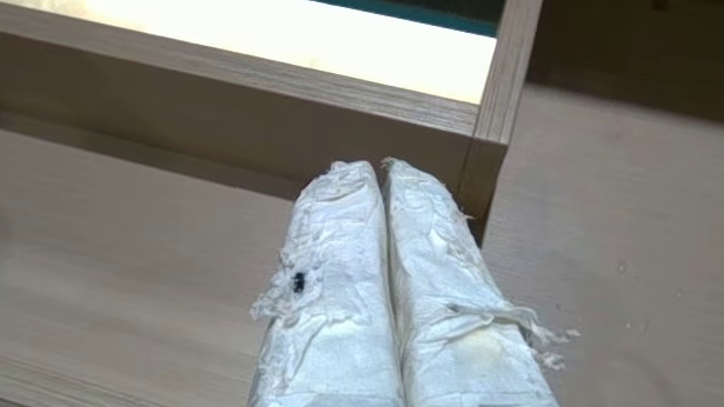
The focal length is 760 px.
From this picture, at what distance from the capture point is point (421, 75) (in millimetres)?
551

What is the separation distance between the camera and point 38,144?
0.502m

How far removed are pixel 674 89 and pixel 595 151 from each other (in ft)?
0.230

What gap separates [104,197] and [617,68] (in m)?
0.350

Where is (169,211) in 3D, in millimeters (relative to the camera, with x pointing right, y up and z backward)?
(-126, -5, -486)

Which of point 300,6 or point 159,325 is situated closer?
point 159,325

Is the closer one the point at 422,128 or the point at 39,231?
the point at 422,128

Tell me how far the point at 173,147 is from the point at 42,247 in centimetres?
10.6

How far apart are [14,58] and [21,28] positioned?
0.033m

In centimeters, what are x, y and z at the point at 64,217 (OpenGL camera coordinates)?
(-19.5, -0.9, -48.4)

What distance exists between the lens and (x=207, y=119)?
1.428ft

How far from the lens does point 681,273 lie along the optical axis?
47.3cm

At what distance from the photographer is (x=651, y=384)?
450mm

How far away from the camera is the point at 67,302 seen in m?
0.466

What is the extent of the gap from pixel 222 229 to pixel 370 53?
0.175 m

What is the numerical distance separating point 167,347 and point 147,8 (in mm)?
266

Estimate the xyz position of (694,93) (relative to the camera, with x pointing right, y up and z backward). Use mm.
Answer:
(215, 71, -515)

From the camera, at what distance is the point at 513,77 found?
1.271 feet

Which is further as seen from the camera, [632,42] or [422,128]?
[632,42]

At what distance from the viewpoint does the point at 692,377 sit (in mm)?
451

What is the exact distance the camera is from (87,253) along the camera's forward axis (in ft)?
1.563
